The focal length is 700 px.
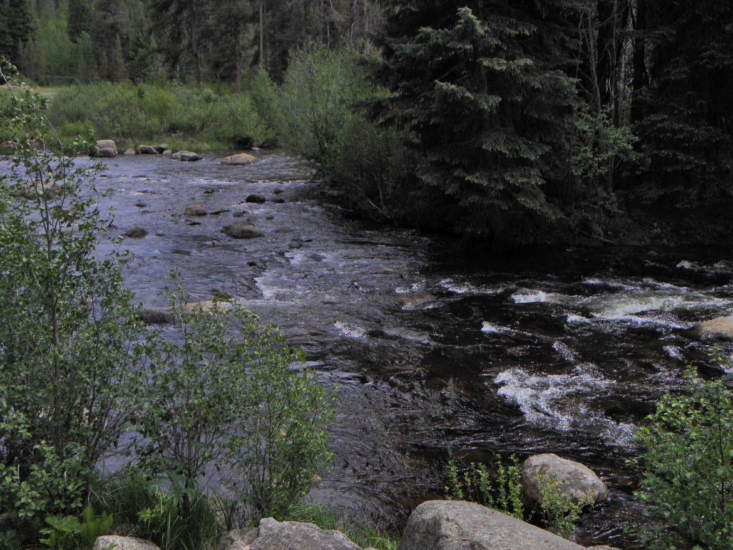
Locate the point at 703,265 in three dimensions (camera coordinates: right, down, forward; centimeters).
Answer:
(808, -23, 1622)

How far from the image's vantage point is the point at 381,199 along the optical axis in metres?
21.3

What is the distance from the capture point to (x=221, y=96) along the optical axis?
166 feet

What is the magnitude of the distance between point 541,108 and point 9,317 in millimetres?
13634

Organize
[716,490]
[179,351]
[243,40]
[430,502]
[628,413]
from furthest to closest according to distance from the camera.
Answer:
[243,40] → [628,413] → [179,351] → [716,490] → [430,502]

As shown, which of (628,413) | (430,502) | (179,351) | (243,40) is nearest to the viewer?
(430,502)

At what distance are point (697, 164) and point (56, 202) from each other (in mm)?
16037

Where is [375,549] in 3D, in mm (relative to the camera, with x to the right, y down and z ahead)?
(72, 2177, 5481)

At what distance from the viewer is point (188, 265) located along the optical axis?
54.3 ft

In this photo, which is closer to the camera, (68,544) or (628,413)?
(68,544)

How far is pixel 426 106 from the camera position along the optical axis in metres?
17.4

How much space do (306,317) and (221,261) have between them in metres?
4.75

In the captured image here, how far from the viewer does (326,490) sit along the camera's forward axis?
7.65 metres

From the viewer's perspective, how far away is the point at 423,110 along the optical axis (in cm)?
1714

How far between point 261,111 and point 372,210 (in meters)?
22.0

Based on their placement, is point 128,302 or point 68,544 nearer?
point 68,544

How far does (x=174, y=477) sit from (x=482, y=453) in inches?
155

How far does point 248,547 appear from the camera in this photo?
544 cm

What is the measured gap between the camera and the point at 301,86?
80.4ft

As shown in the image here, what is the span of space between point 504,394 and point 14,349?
6.40m

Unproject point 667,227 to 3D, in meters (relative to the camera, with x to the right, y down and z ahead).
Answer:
(8.12, -1.28, 18.33)

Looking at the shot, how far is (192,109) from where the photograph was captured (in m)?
44.9

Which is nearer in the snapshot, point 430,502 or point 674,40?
point 430,502
